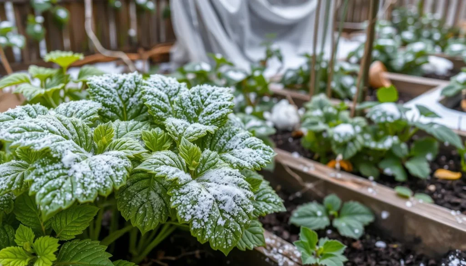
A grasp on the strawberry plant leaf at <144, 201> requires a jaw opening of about 66mm.
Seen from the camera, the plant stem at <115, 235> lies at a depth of 674mm.
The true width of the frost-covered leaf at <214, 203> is 82mm.
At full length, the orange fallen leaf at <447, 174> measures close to 50mm.
